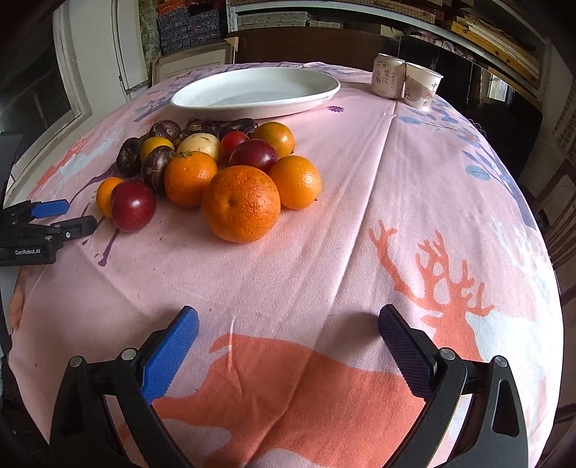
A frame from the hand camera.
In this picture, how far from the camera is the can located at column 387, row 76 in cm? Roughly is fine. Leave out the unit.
29

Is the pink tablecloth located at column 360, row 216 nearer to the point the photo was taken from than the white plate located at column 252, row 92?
yep

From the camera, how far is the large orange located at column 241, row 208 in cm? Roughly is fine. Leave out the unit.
11

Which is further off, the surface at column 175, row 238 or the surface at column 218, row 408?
surface at column 175, row 238

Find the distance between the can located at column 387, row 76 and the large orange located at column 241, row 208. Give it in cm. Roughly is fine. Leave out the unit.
40

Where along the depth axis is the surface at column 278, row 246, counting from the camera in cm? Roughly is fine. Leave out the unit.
14

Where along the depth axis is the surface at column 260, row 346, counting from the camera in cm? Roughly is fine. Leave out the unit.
10

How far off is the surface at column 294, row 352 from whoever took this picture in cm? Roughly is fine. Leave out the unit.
10

